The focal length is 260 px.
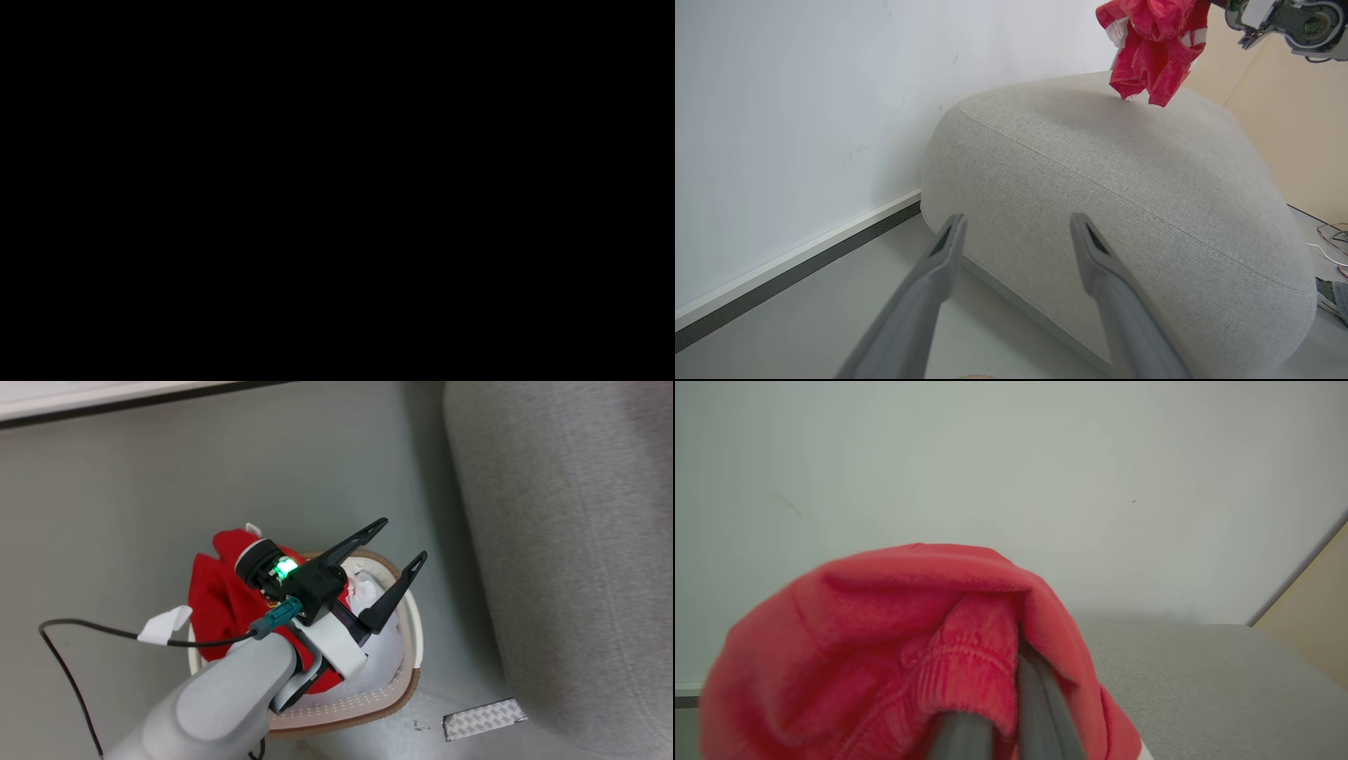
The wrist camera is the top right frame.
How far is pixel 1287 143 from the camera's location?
1071 mm

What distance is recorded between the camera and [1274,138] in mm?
1087

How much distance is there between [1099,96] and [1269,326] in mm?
395

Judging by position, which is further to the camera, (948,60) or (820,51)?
(948,60)

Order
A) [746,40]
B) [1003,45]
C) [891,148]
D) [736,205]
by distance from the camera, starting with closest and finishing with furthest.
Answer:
1. [746,40]
2. [736,205]
3. [891,148]
4. [1003,45]

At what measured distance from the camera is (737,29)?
0.750 ft

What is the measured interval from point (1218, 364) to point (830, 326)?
51.2cm

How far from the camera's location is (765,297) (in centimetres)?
38.4

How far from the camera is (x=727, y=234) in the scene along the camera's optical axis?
307mm

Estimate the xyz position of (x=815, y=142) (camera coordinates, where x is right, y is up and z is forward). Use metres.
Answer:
(-0.267, 0.057, 0.349)

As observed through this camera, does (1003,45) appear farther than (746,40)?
Yes

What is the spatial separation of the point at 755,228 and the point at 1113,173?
0.472 m

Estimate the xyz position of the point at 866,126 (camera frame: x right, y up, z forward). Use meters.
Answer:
(-0.225, 0.090, 0.404)

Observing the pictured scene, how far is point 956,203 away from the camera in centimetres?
39.6

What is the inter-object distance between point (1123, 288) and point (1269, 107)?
149.9 centimetres

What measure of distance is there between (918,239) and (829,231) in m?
0.164

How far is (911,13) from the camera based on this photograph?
37.2 cm

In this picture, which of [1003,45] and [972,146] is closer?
[972,146]

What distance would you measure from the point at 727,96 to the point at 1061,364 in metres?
0.567

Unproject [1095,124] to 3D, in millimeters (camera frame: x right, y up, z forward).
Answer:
(120, 82, 362)

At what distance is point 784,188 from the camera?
34.2cm

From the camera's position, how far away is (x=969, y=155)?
1.182 feet

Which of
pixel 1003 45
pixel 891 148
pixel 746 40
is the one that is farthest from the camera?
pixel 1003 45
